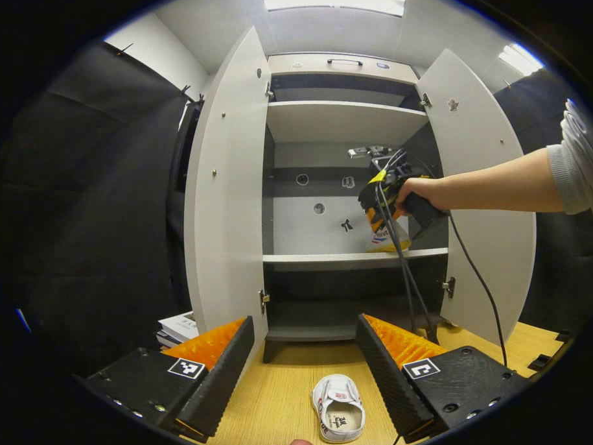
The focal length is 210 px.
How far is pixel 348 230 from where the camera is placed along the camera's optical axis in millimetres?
696

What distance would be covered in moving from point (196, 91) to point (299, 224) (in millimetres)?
1204

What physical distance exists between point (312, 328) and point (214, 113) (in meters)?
0.50

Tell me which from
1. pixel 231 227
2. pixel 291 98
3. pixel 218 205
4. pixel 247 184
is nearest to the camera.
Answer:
pixel 218 205

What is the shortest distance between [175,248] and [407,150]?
106.9cm

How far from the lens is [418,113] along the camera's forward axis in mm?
428

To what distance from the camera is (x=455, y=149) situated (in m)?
0.34

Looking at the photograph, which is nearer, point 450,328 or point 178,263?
point 450,328

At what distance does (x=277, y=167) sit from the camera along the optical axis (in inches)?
28.16

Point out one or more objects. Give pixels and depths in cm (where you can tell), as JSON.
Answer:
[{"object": "shoe cabinet", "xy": [226, 187], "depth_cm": 26.0}, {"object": "bench", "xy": [275, 408]}]

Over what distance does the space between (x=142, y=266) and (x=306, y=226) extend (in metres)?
0.71

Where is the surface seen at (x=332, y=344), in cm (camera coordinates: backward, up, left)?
(-49.5, -40.0, -9.6)

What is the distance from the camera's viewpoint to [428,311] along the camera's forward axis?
42.4 cm

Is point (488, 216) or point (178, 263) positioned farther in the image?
point (178, 263)

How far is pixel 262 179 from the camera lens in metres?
0.47

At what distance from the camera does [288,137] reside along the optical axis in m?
0.67

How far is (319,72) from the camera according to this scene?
0.47 m

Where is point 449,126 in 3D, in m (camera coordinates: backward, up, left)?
(-0.344, 0.268, -0.358)
